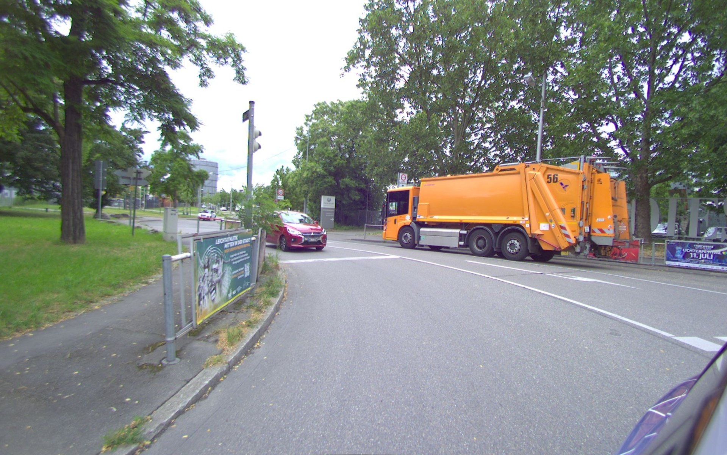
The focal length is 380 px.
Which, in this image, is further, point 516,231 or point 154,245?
point 516,231

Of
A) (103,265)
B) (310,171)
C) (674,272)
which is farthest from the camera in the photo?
(310,171)

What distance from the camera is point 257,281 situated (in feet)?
23.2

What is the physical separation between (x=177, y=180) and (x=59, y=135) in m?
49.1

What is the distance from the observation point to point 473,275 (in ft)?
29.7

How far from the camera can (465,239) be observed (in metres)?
15.1

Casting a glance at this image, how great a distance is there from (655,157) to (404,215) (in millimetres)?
13573

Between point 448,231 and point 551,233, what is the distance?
13.4 feet

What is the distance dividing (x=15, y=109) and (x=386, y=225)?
13.8m

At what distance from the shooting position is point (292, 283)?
25.2 feet

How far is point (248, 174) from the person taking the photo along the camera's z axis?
7808 mm

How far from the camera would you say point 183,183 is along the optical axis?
55.7 meters

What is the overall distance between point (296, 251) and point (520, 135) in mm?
19991

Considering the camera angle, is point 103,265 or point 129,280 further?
point 103,265

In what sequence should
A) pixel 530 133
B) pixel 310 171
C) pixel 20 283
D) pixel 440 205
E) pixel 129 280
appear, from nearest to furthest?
pixel 20 283, pixel 129 280, pixel 440 205, pixel 530 133, pixel 310 171

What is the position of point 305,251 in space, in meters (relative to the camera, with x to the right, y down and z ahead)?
(-2.04, 0.83, 13.30)

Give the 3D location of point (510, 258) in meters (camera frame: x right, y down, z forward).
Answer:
(5.34, 1.06, 13.69)

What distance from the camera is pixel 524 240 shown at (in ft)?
43.6

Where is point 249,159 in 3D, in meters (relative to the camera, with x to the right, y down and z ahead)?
(-2.39, -1.37, 7.80)

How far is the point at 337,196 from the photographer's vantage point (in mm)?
37367

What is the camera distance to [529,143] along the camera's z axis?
96.9 feet

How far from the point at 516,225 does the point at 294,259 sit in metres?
7.88

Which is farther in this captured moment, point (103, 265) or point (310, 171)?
point (310, 171)
